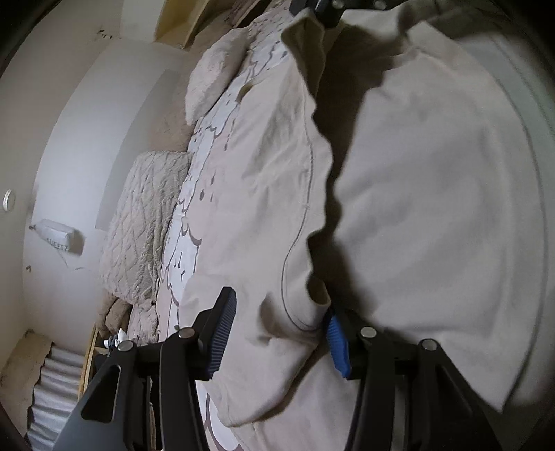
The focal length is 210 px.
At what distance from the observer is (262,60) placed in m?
0.38

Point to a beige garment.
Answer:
(256,194)

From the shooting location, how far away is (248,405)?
0.13 metres

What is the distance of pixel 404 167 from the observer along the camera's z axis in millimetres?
87

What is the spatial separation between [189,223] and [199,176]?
0.441 feet

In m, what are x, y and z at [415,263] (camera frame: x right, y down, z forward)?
(0.059, 0.011, 0.076)

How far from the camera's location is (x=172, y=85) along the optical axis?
101.4 cm

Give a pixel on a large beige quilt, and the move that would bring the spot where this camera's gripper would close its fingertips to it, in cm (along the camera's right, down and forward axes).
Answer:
(433, 194), offset (7.0, -5.4, -5.7)

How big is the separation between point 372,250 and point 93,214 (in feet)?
4.42

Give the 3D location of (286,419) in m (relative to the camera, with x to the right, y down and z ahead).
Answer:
(0.007, 0.122, 0.103)

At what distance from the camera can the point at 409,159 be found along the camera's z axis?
0.09m

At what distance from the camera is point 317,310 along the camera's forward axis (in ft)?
0.31

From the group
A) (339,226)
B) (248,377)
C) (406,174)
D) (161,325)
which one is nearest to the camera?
(406,174)

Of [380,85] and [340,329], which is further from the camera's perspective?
[380,85]

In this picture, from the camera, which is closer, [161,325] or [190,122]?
[161,325]

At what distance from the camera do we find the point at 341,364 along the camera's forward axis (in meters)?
0.07

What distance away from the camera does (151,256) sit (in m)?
0.72

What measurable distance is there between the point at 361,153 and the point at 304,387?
144 mm

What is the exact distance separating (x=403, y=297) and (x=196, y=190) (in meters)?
0.50
